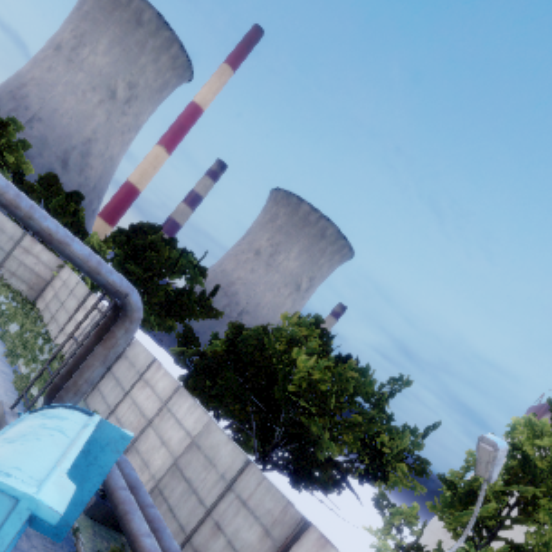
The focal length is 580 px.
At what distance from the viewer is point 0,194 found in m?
12.6

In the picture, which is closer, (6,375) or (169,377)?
(6,375)

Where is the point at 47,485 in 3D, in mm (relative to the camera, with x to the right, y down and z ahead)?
(-2690, 2466, 6201)

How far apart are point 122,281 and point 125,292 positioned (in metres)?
0.29

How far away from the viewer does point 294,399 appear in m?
18.7

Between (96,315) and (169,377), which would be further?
(96,315)

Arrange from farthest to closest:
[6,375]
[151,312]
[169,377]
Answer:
[151,312]
[169,377]
[6,375]

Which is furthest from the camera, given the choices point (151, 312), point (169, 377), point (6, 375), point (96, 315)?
point (151, 312)

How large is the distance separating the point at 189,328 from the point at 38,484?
24022mm

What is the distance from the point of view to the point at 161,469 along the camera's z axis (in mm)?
17837

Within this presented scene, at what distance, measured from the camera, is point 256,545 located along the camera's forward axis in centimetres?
1338

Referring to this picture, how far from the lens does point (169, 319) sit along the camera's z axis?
3388cm

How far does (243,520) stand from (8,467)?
9006 millimetres

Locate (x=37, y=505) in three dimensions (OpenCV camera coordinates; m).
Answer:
(-2.60, 2.49, 5.68)

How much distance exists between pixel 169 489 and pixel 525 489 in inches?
405

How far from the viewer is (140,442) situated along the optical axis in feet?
64.5

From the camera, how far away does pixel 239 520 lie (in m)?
14.2

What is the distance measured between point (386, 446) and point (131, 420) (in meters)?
9.32

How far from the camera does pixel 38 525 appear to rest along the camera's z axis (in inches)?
427

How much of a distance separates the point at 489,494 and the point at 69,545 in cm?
1141

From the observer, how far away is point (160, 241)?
34502 mm

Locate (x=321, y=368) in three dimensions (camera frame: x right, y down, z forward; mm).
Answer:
(1378, 3137, 19121)
